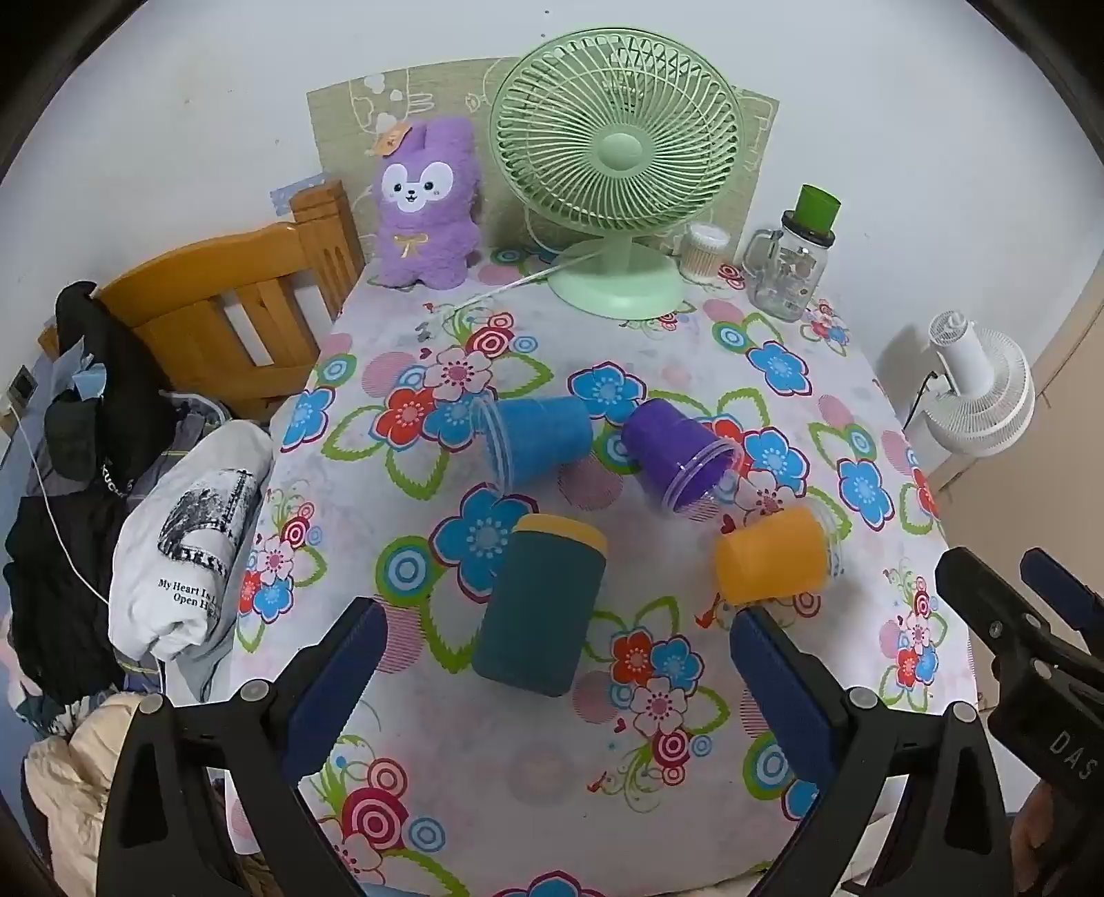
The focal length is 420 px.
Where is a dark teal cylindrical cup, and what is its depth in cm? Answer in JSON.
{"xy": [553, 565], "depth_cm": 25.6}
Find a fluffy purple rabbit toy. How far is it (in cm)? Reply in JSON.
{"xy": [427, 234], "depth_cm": 42.3}
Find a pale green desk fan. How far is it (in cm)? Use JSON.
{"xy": [615, 132], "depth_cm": 24.4}
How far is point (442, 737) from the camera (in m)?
0.245
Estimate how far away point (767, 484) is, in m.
0.355
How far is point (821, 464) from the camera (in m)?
0.369
